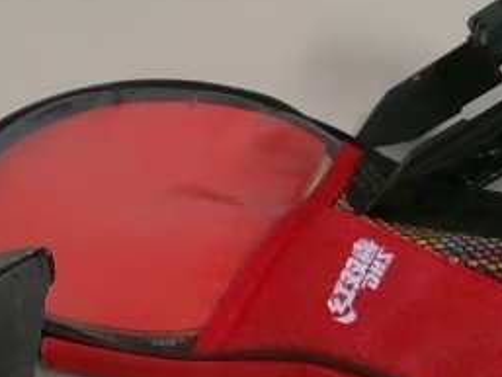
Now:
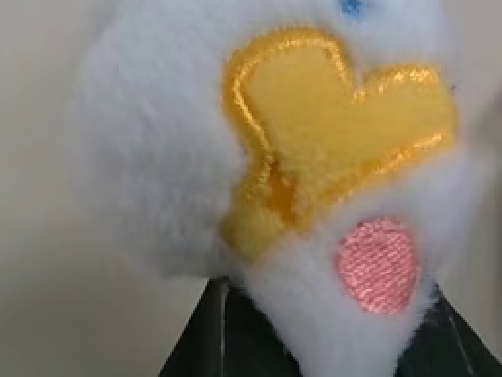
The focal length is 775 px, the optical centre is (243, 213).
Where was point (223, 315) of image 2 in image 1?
on the gripper
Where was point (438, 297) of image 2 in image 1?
on the gripper
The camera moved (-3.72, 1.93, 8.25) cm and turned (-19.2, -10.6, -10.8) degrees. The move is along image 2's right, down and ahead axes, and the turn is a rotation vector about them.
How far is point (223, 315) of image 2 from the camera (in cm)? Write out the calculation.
Match in image 1: it moves with the camera, so can't triangulate
Depth ≈ 7.4 cm
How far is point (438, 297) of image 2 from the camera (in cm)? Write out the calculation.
Match in image 1: it moves with the camera, so can't triangulate
Depth ≈ 7.9 cm
